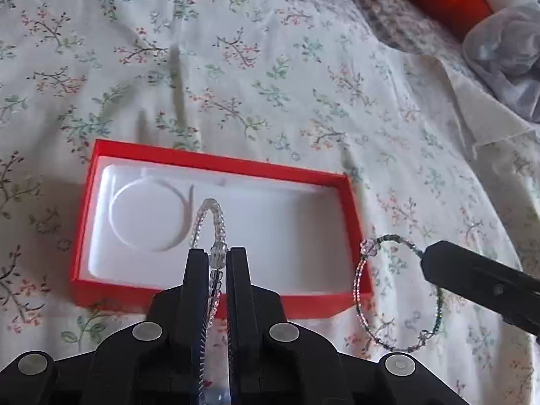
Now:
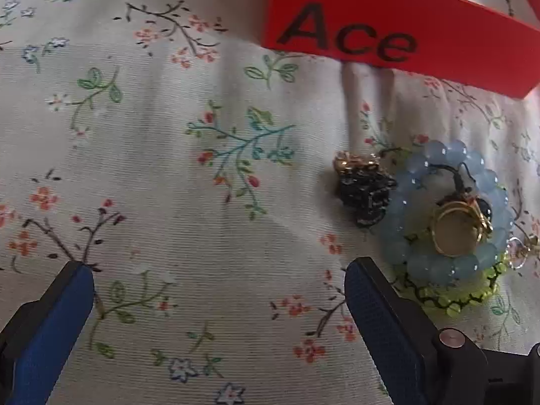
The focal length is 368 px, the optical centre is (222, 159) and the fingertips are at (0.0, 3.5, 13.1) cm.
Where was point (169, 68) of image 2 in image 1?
[6, 335]
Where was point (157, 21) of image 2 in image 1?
out of view
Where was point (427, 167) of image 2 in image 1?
out of view
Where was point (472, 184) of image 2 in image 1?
out of view
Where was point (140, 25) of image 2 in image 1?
out of view
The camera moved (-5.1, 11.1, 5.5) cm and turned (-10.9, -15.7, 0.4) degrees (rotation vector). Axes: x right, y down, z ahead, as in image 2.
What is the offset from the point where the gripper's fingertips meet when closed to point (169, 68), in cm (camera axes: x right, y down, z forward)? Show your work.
Match in image 1: (6, 335)
Lens distortion: too large to triangulate
Estimated depth ≈ 16.7 cm
Right of the camera = (x - centre x) * depth / focal length = (169 - 222) * 16.7 / 368 = -2.4 cm
Down from the camera = (y - centre y) * depth / focal length = (68 - 159) * 16.7 / 368 = -4.1 cm
Offset = (right, down, depth) - fingertips = (-2.4, -4.1, 16.7) - (0.0, 3.5, 13.1) = (-2.4, -7.6, 3.6) cm
If I closed now, would that point be between the fingertips? no
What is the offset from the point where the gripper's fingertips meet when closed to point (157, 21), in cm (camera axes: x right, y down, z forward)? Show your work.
Match in image 1: out of view, so can't triangulate
Estimated depth ≈ 17.7 cm
Right of the camera ≈ -3.3 cm
Down from the camera ≈ -7.1 cm
Offset = (right, down, depth) - fingertips = (-3.3, -7.1, 17.7) - (0.0, 3.5, 13.1) = (-3.3, -10.6, 4.6) cm
If I closed now, would that point be between the fingertips? no
